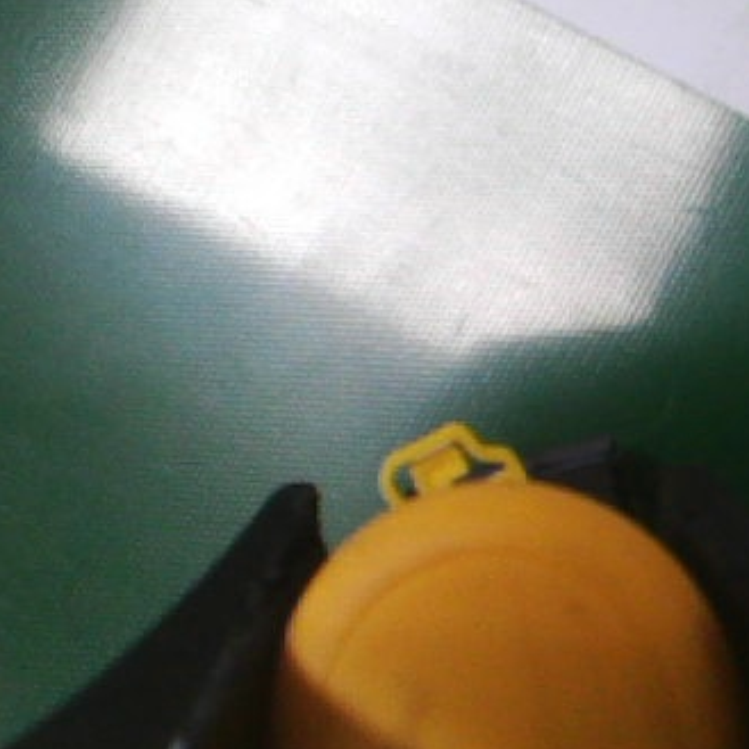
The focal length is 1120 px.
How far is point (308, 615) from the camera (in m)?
0.089
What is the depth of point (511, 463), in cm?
15.3
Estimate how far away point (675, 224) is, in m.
0.163
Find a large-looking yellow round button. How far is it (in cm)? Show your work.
Location: (506, 663)
Edges: (283, 657), (729, 657)
Apparent size = 729 − 283 = 446 px
Actual size ≈ 3.4 cm
Depth = focal length × actual size / apparent size = 1120 × 3.4 / 446 = 8.5 cm
